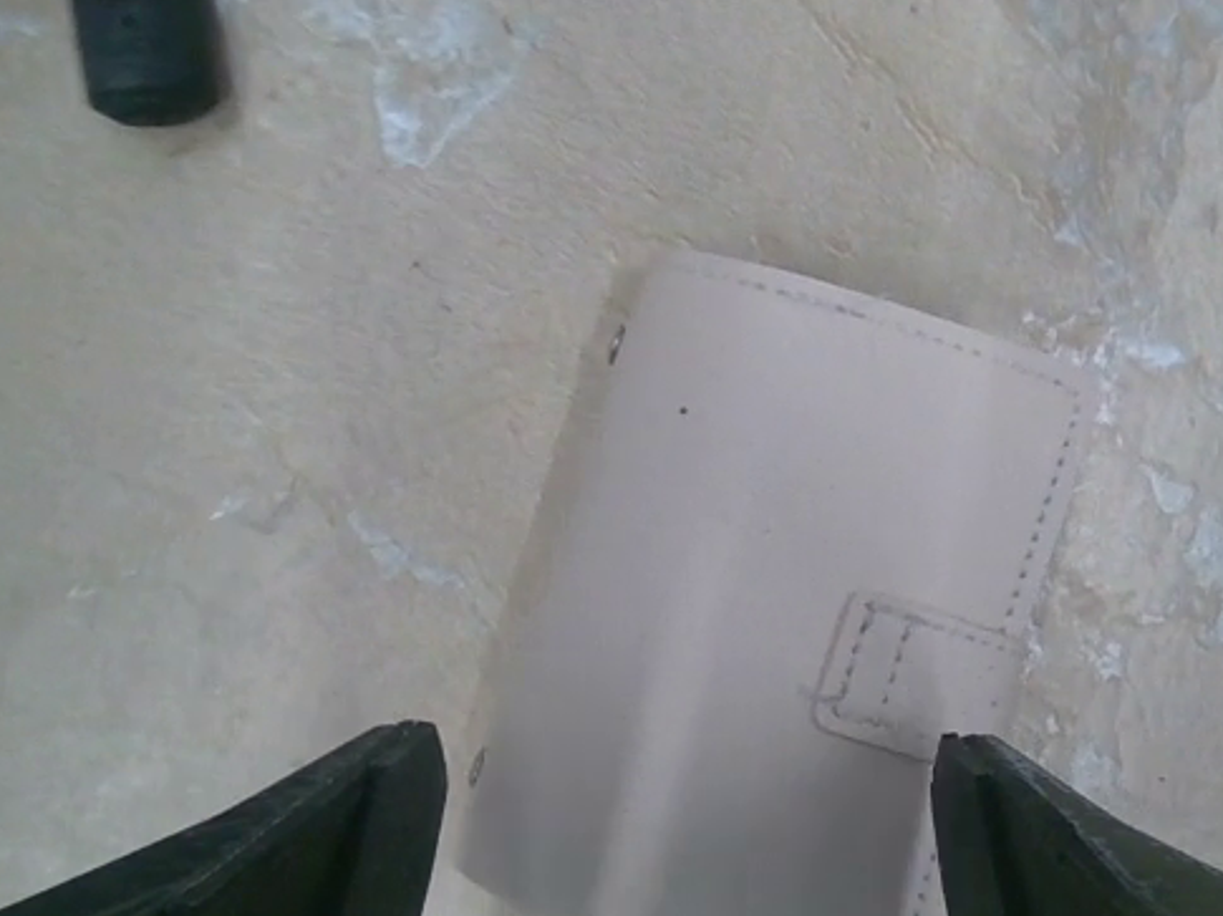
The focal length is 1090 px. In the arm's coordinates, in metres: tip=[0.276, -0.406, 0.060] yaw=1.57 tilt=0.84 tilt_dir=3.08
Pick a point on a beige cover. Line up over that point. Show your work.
Beige cover: pixel (775, 627)
Going straight down, the gripper lands at: (683, 740)
Offset right in the image: about 0.014 m
Offset up in the image: about 0.017 m
Image right, in the arm's axes = (cos(yaw), sin(yaw)) = (cos(1.57), sin(1.57)) = (0.001, 1.000)
Image up, in the arm's axes = (-sin(yaw), cos(yaw)) = (-1.000, 0.001)
Move = offset right * image right + offset up * image up = 0.014 * (0.001, 1.000) + 0.017 * (-1.000, 0.001) = (-0.017, 0.014) m
New position = tip + move = (0.276, -0.406) + (-0.017, 0.014) = (0.259, -0.392) m
Distance to move = sqrt((-0.017)^2 + 0.014^2) = 0.022 m
Lined up before moving (within 0.02 m)? 0.022 >= 0.02, so no
